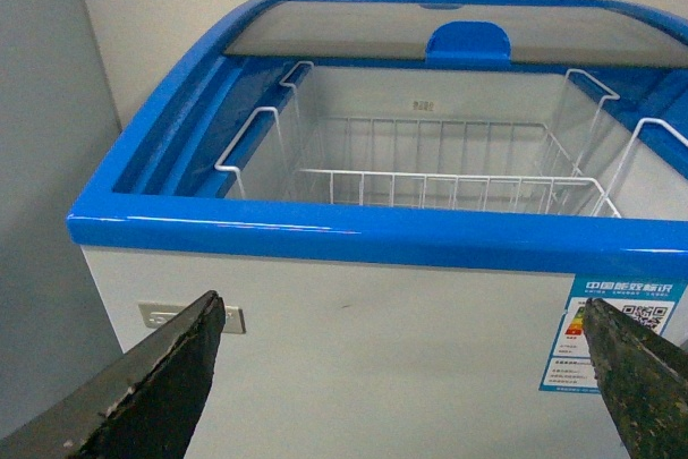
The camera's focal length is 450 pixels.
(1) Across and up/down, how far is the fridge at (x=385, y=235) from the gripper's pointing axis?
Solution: Right: 0.2 in, down: 2.6 in
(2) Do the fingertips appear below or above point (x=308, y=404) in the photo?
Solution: Above
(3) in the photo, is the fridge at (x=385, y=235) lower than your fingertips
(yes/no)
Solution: No
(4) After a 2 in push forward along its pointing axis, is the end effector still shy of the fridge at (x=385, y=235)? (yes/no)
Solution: Yes
